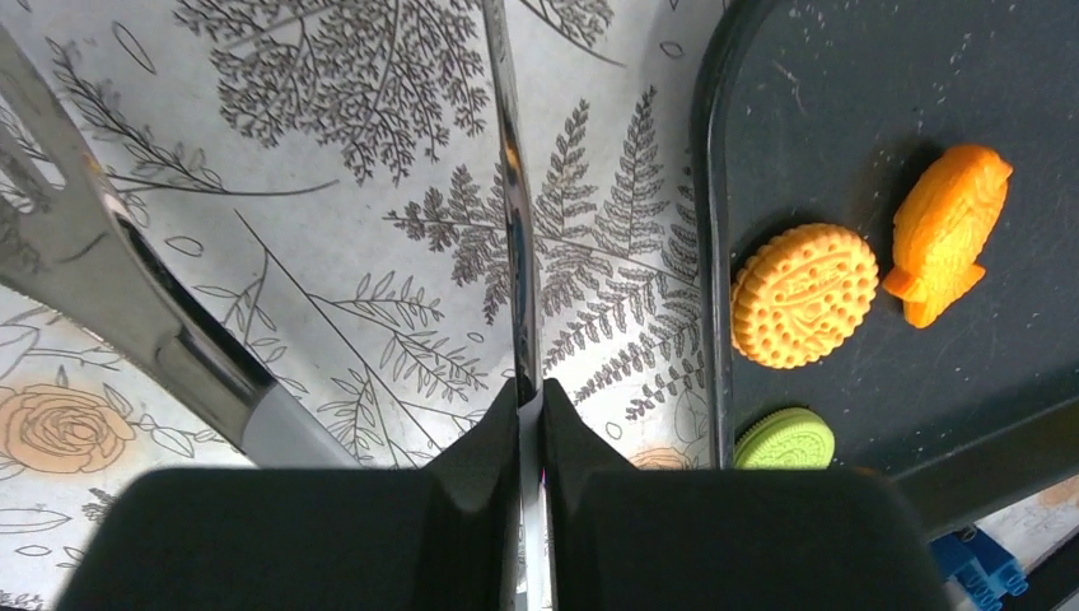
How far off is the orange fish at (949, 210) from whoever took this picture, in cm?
15.6
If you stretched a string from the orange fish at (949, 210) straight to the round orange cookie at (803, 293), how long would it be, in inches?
1.8
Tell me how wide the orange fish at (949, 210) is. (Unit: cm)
2.8
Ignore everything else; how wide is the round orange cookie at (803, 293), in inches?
1.9
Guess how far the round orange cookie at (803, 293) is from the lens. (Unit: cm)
16.2
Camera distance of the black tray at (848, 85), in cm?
14.7
